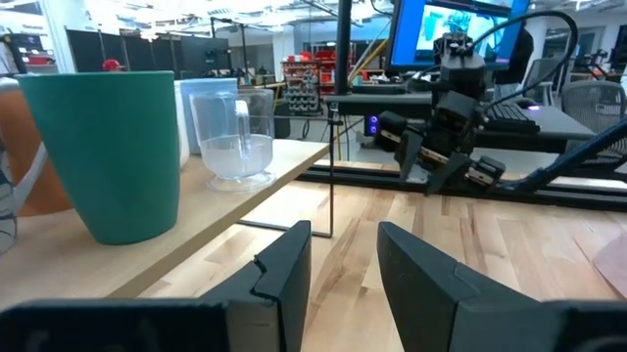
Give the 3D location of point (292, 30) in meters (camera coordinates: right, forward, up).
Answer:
(-0.353, 4.674, 2.194)

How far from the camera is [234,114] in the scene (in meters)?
0.256

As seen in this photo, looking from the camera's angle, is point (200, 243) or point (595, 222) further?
point (595, 222)

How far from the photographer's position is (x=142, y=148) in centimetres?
18.0

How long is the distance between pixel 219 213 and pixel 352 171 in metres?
0.522

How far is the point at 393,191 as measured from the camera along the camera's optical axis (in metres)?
0.657

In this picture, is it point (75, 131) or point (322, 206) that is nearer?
point (75, 131)

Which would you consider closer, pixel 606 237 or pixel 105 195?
pixel 105 195

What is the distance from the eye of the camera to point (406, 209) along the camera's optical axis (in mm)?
570

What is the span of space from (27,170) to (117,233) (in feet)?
0.281

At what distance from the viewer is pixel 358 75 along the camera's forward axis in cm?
125.4

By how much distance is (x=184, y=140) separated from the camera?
1.095 feet

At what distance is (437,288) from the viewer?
0.208 ft

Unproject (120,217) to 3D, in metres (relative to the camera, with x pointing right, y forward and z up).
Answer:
(-0.117, 0.189, -0.023)

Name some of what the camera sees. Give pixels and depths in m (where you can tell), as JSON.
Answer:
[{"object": "glass", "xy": [238, 132]}, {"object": "green mug", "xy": [108, 152], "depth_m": 0.170}]

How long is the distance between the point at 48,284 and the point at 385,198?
0.535 meters

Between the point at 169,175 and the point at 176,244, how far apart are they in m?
0.045

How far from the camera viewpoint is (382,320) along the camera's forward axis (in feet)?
1.053
